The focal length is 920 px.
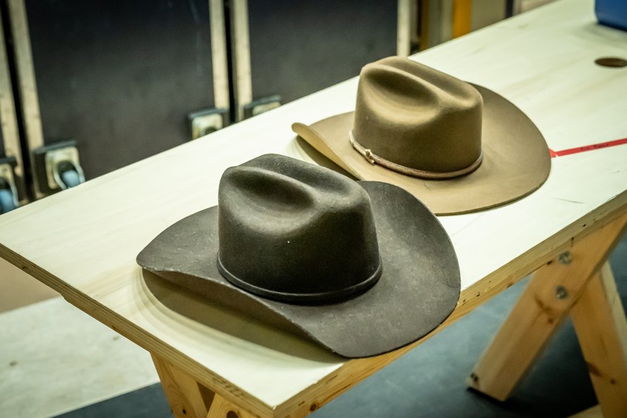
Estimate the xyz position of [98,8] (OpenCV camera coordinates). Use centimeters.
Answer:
(-71, -67, 309)

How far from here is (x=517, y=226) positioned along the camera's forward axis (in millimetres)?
1616

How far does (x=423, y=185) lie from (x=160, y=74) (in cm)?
179

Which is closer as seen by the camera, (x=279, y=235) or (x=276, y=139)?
(x=279, y=235)

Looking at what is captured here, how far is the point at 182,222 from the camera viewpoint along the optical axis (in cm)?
158

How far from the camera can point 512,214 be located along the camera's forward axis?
166 centimetres

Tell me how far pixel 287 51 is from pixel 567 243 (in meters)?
2.05

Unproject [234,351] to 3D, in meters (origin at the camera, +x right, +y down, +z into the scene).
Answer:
(-0.11, 0.20, 1.31)

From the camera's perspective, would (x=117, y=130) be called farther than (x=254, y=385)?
Yes

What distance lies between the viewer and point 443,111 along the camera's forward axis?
1674mm

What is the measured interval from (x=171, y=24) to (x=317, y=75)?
66cm

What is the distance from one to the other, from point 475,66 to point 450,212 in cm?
78

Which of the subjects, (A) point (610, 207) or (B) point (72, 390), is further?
(B) point (72, 390)

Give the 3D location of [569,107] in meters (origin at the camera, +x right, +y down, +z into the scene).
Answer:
(0.58, -0.23, 2.08)

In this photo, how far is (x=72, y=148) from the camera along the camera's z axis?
10.6 ft

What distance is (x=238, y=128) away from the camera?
79.0 inches

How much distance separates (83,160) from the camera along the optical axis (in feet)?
10.8

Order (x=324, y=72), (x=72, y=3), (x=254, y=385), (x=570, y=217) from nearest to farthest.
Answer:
(x=254, y=385) → (x=570, y=217) → (x=72, y=3) → (x=324, y=72)

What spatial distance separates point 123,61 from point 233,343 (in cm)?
208

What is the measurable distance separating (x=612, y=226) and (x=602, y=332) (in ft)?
1.13

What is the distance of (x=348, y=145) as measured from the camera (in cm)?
183

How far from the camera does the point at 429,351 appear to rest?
265 centimetres

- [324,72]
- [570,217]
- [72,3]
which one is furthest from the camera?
[324,72]
